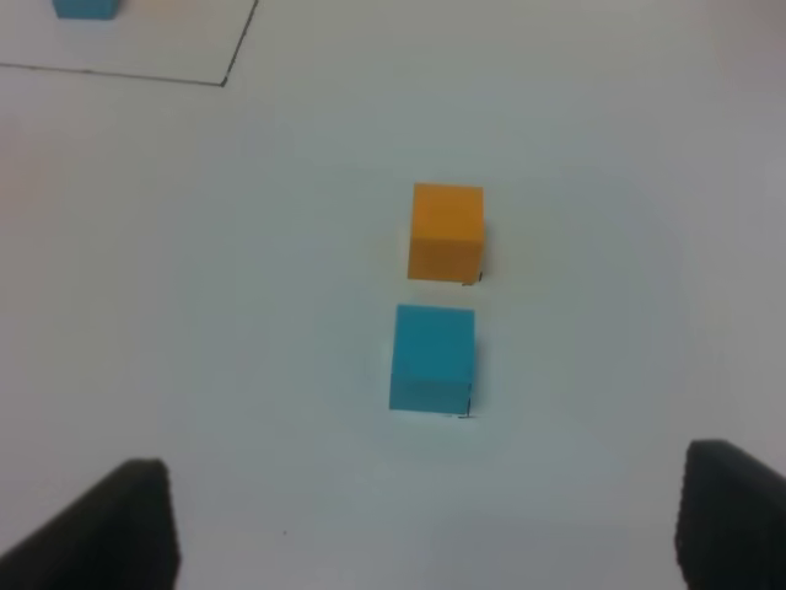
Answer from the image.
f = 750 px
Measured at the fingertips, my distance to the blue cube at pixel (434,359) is 0.247 meters.
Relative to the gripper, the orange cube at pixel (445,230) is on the right.
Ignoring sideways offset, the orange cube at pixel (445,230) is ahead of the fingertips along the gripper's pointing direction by 0.293 meters.
